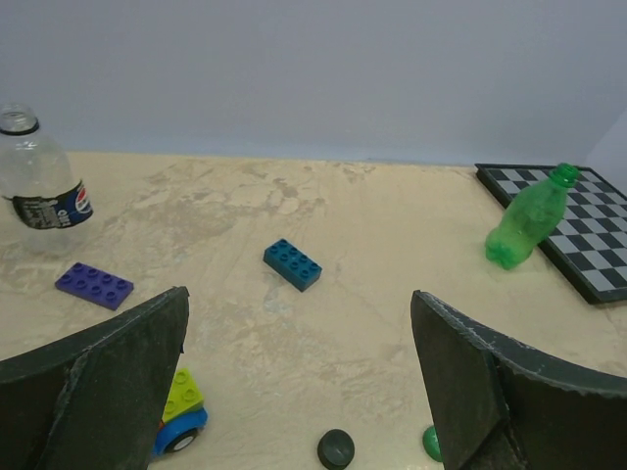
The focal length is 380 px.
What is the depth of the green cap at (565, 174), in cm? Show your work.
Actual size ≈ 2.8 cm
Opposite edges: (554, 169), (576, 180)
Size in the image = √((576 - 554)² + (180 - 169)²) = 25 px
Distance from the camera = focal length · actual size / size in the image = 380 · 2.8 / 25 = 42.6 cm
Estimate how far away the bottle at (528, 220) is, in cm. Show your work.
Actual size ≈ 15.7 cm
Opposite edges: (495, 262), (572, 166)
Size in the image = √((572 - 495)² + (262 - 166)²) = 123 px
Distance from the camera = focal length · actual size / size in the image = 380 · 15.7 / 123 = 48.5 cm
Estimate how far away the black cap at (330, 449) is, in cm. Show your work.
Actual size ≈ 3.1 cm
Opposite edges: (317, 449), (354, 449)
Size in the image = 354 - 317 = 37 px
Distance from the camera = focal length · actual size / size in the image = 380 · 3.1 / 37 = 31.8 cm
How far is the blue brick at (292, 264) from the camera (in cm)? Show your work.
Actual size ≈ 6.6 cm
Opposite edges: (270, 247), (314, 282)
Size in the image = √((314 - 270)² + (282 - 247)²) = 56 px
Distance from the camera = focal length · actual size / size in the image = 380 · 6.6 / 56 = 44.8 cm
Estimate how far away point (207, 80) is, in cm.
53.5
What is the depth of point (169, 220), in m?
0.470
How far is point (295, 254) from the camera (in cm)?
44.7
